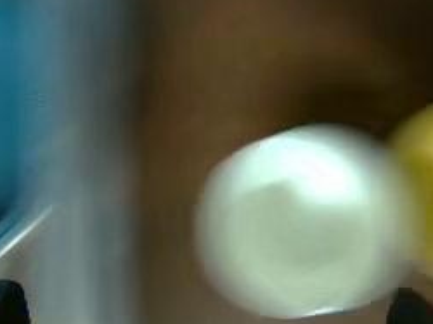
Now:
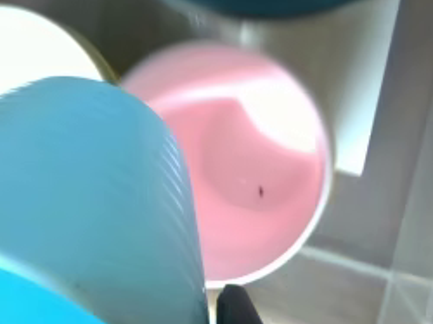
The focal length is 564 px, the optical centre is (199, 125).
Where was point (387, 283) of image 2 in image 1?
out of view
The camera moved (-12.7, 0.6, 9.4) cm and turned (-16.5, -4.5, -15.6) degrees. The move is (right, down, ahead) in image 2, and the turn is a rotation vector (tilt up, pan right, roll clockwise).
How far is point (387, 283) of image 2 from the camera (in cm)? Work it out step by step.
In image 1: out of view, so can't triangulate
Depth ≈ 26.0 cm
